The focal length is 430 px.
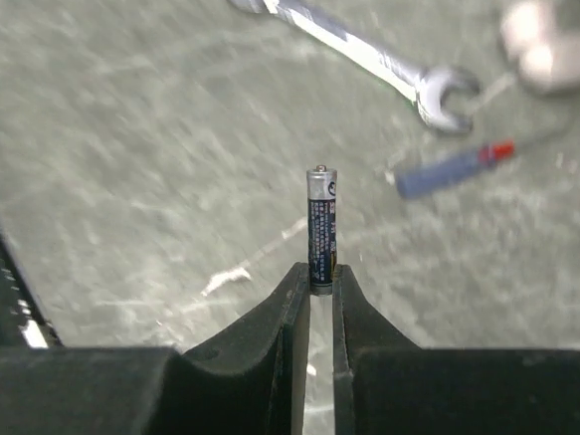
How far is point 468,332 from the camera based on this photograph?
276 mm

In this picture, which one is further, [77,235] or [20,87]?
[20,87]

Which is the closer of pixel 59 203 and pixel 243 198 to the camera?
pixel 243 198

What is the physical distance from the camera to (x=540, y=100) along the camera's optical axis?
298mm

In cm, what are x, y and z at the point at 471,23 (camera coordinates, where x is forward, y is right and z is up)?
(31.8, 14.0, 15.0)

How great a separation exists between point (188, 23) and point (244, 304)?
0.23 meters

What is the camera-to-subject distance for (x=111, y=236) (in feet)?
1.08

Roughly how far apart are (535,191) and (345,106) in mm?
150

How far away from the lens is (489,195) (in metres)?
0.29

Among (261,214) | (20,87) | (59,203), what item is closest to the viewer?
(261,214)

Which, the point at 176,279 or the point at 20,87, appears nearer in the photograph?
the point at 176,279

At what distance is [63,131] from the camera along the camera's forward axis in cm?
35.1

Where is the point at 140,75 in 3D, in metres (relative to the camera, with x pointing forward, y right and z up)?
(0.351, -0.116, 0.111)

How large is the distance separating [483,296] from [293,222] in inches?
5.51

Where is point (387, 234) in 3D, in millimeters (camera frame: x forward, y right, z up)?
(297, 68, -12)

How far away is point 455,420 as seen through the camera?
29 mm

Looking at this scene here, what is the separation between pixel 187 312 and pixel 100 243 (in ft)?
0.27

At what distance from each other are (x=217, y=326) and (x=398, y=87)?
0.22m

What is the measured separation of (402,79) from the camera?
31.2 cm

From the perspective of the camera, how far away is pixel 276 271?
304mm

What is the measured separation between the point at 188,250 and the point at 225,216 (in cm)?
3.5

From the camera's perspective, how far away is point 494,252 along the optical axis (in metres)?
0.28

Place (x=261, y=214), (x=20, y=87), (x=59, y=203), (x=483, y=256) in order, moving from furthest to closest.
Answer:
1. (x=20, y=87)
2. (x=59, y=203)
3. (x=261, y=214)
4. (x=483, y=256)
